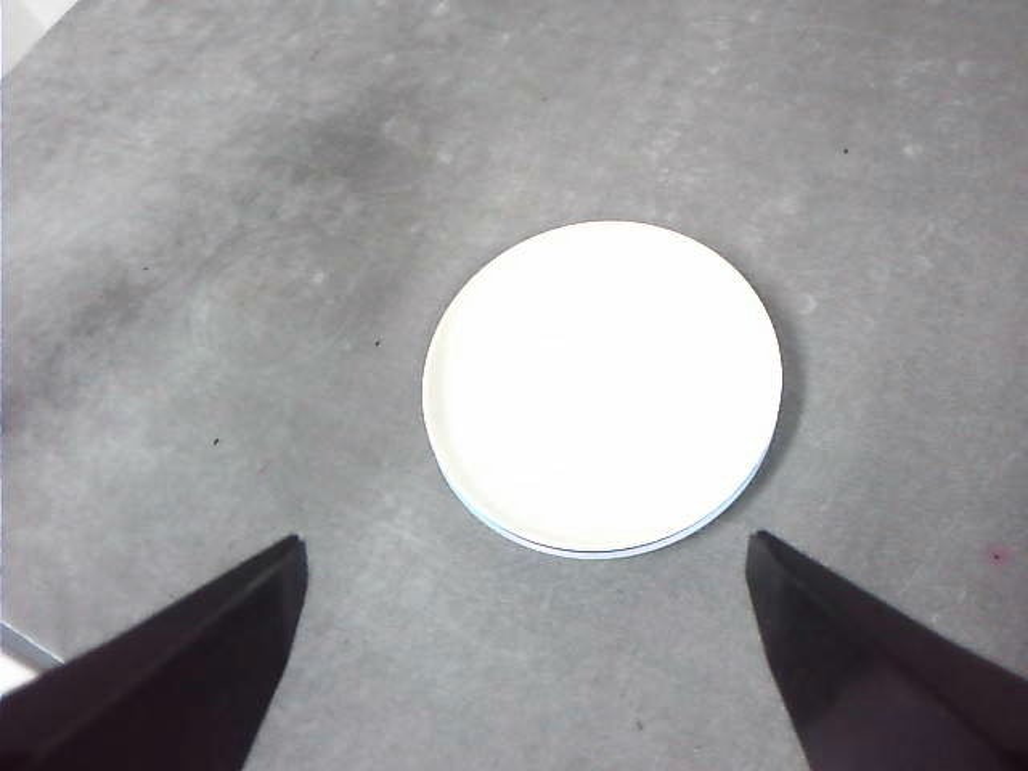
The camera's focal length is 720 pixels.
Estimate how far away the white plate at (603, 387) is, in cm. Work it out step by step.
Actual size ≈ 20.6 cm
Opposite edges: (423, 390), (781, 390)
Size in pixels = 781 − 423 = 358 px
Depth = focal length × actual size ÷ size in pixels = 720 × 20.6 ÷ 358 = 41.4 cm
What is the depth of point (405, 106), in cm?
58.5
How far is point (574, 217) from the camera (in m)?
0.501
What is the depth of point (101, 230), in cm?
58.8
